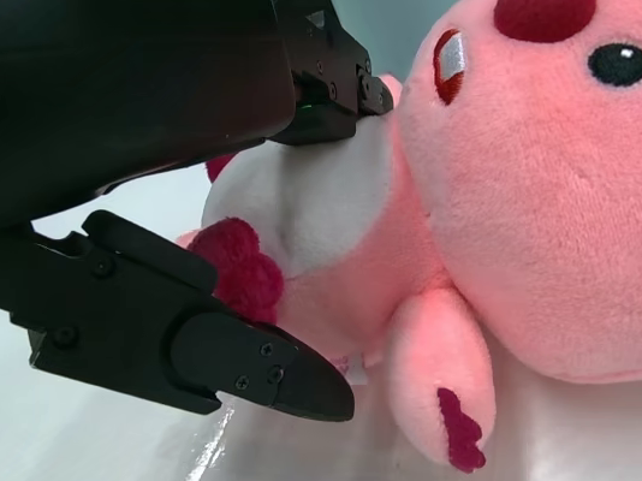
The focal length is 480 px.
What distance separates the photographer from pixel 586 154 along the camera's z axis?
9.2cm

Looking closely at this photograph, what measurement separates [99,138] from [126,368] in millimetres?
43

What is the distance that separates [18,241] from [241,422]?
0.12 meters

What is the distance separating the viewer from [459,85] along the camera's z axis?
102mm

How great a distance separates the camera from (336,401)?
114mm

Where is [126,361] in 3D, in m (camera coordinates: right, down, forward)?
(-0.035, 0.022, 0.084)

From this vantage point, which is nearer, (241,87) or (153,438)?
(241,87)

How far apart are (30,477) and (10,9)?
0.18 meters

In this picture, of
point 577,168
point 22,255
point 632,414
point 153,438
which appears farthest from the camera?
point 153,438

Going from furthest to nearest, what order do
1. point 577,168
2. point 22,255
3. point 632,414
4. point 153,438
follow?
point 153,438, point 632,414, point 577,168, point 22,255

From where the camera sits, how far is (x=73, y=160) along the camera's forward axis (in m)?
0.06

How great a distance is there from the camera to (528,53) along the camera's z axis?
9.6cm

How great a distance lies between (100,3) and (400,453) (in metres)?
0.13

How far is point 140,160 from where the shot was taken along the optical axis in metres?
0.07

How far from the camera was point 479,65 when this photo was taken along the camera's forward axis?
0.10 metres

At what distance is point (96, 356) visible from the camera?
80mm

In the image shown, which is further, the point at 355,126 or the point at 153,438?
the point at 153,438

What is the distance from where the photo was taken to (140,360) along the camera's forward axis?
8.5 centimetres

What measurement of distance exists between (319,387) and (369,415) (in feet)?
0.17

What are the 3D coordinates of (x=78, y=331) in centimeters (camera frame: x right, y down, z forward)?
(-4.1, 1.5, 7.8)

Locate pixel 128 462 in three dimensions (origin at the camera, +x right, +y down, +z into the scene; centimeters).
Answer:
(-7.0, 8.1, 16.8)
